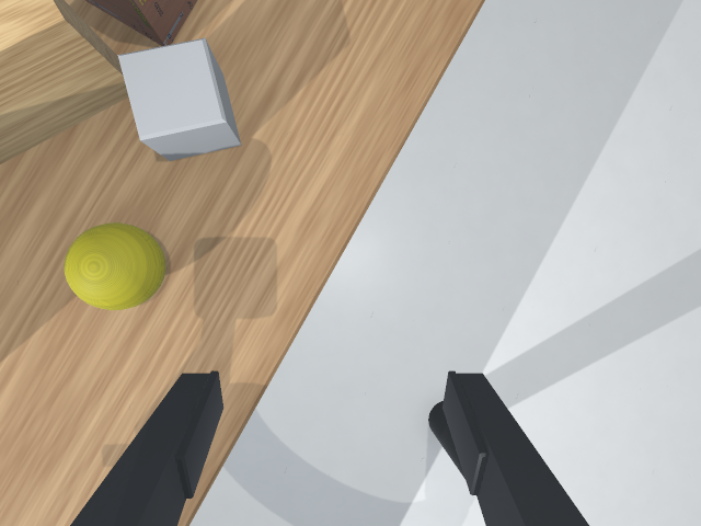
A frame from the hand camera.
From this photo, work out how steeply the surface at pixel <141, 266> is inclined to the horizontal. about 53°
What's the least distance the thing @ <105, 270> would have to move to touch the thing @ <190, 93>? about 1.4in
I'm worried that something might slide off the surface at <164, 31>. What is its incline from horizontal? about 90°
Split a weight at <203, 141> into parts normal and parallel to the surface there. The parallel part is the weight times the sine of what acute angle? about 90°
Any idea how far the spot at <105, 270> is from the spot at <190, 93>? about 3.2in
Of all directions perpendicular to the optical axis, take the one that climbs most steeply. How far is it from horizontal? about 5°
